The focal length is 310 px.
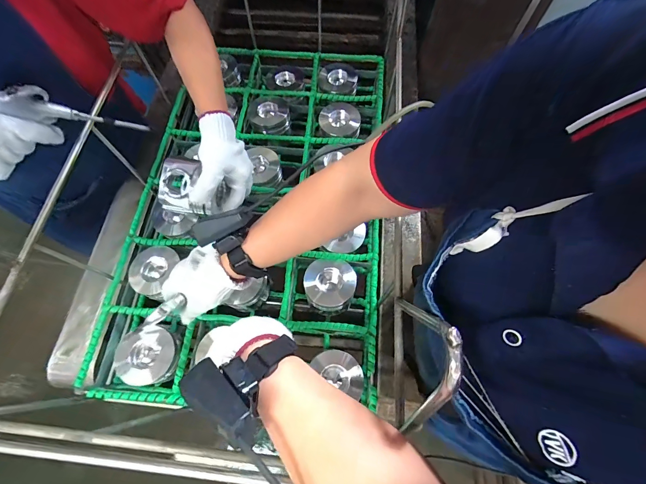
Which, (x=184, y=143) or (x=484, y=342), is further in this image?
(x=184, y=143)

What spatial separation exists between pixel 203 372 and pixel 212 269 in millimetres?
164

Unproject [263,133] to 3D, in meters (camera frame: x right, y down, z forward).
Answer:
(-0.138, -0.249, 0.712)

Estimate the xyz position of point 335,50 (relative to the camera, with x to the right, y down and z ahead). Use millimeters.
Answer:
(40, -645, 1040)

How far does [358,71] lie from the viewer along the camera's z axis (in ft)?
2.666

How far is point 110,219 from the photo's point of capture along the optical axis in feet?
2.220

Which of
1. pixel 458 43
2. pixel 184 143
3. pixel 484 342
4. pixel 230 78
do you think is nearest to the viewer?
pixel 484 342

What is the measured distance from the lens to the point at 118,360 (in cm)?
57.9

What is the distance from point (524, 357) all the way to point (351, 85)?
74.4 centimetres

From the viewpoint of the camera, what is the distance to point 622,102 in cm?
15.8

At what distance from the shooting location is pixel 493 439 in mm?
199

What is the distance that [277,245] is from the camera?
37.4cm

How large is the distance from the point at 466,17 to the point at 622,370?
3.149ft

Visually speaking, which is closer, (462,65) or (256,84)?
(256,84)

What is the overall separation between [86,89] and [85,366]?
449 mm

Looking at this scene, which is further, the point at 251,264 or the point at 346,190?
the point at 251,264

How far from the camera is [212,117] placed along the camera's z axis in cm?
48.2

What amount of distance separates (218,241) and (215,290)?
0.069 m

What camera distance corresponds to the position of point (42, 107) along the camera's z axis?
407 millimetres

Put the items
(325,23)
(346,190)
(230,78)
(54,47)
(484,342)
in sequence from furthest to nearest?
1. (325,23)
2. (230,78)
3. (54,47)
4. (346,190)
5. (484,342)

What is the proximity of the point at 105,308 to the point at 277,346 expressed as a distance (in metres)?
0.415

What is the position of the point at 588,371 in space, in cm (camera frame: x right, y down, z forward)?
(15.3, 7.4, 17.8)

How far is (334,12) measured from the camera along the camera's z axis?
3.366 feet
